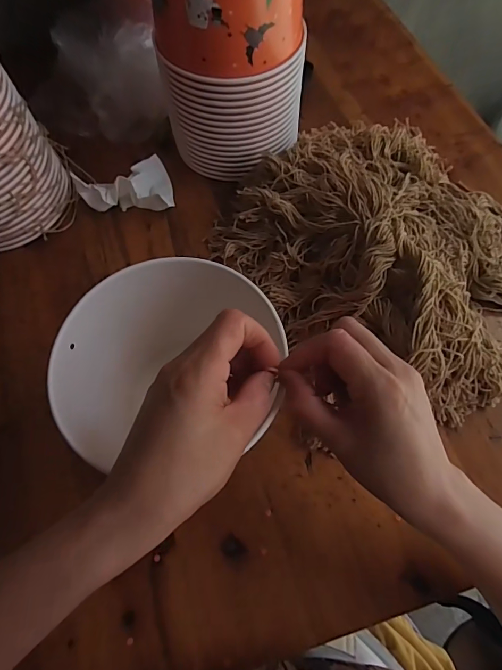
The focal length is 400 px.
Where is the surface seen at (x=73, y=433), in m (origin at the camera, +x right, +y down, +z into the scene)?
(-0.116, 0.064, 0.263)

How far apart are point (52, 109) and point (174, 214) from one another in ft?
0.78

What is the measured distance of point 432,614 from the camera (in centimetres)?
94.1

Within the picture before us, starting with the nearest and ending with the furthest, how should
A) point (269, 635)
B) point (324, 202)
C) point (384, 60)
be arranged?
point (269, 635) < point (324, 202) < point (384, 60)

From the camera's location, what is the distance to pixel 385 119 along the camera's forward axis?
1.788ft

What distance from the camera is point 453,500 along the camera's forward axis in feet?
0.77

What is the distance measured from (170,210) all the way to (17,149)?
169 mm

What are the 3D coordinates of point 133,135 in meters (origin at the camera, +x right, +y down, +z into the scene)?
(-0.159, -0.271, 0.547)

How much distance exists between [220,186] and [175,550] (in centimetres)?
41.5

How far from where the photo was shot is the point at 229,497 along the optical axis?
1.203 ft

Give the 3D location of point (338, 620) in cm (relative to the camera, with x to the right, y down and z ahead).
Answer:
(7.1, 23.2, 32.8)

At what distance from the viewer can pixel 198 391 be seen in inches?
8.15

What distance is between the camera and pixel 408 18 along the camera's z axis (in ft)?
2.59

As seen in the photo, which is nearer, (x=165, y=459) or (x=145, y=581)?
(x=165, y=459)

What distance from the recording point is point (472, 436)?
1.247 feet

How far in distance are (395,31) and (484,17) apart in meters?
0.38

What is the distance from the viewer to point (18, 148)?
0.41 meters

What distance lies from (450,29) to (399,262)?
2.620 ft

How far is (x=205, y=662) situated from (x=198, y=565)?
0.225 feet

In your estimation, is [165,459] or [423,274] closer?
[165,459]

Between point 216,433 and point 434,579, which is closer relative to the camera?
point 216,433

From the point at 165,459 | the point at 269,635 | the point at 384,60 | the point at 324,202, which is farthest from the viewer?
the point at 384,60

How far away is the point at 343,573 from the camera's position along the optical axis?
34.2cm
